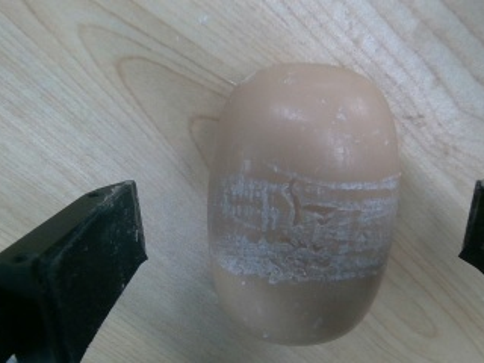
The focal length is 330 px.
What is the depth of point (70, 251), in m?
0.06
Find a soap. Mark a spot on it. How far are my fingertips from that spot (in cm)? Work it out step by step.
Where the fingertips would meet: pixel (311, 200), depth ≈ 11.2 cm
Soap: pixel (304, 180), depth ≈ 7.6 cm
Forward = object depth - fingertip depth = 7.6 - 11.2 = -3.6 cm
Right of the fingertips ≈ -0.4 cm
Down from the fingertips ≈ -0.7 cm
Distance = √(forward² + right² + down²) = √((-3.6)² + (-0.4)² + (-0.7)²) = 3.7 cm
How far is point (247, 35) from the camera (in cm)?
10.4
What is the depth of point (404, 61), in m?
0.11
